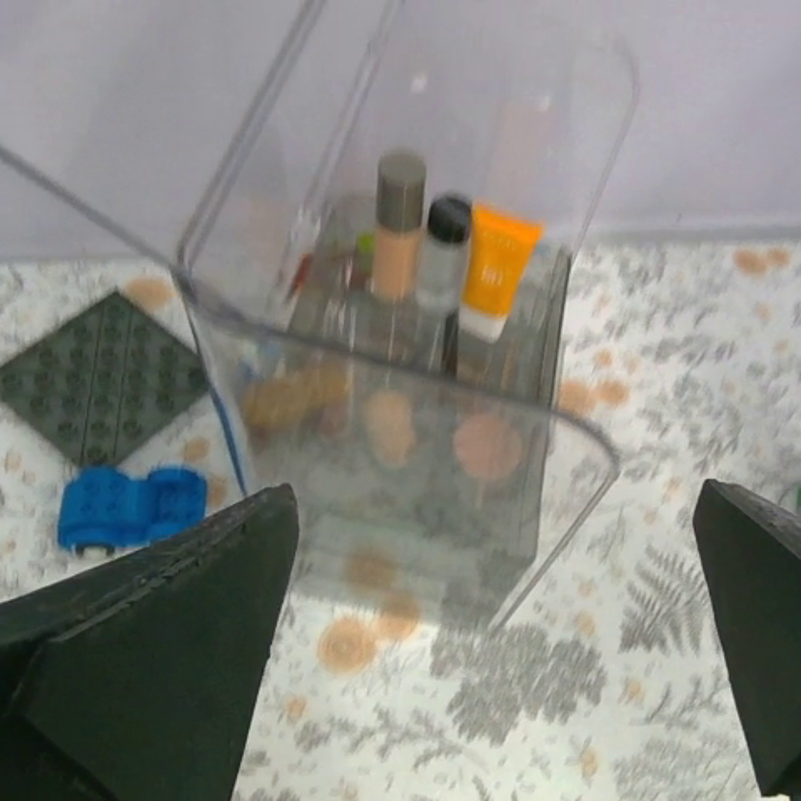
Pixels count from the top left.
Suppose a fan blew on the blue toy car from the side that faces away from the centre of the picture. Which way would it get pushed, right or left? Right
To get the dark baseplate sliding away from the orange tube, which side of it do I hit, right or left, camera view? Right
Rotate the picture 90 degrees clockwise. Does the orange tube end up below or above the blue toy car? Below
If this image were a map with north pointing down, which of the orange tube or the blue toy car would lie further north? The blue toy car
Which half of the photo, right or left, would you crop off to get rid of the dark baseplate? Left
